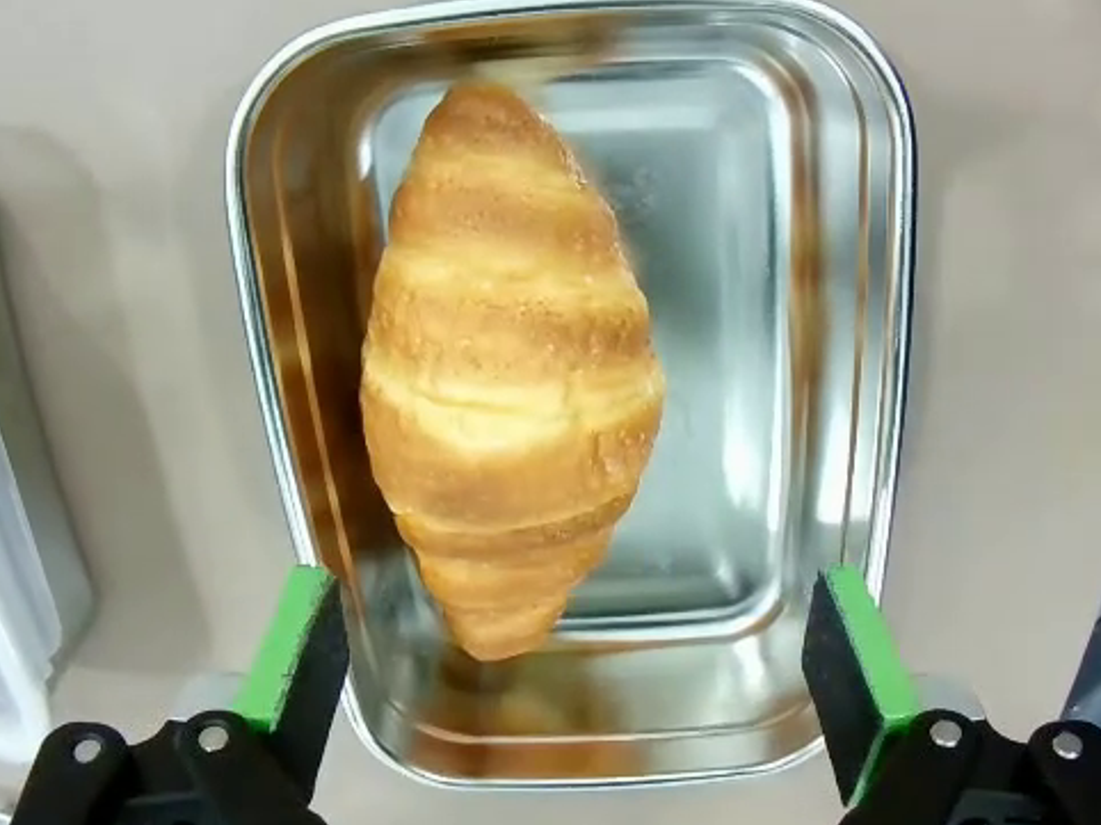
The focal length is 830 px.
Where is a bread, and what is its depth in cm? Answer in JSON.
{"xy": [510, 373], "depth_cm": 16.2}
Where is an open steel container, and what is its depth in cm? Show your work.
Pixel: (880, 247)
Opposite edges: (260, 405), (906, 373)
Size in pixels = sqrt((906 - 260)^2 + (405 - 373)^2) = 647 px
Actual size ≈ 12.8 cm
Depth = focal length * actual size / size in pixels = 830 * 12.8 / 647 = 16.4 cm
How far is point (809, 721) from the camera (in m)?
0.19
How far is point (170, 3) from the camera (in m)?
0.18
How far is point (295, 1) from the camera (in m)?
0.18
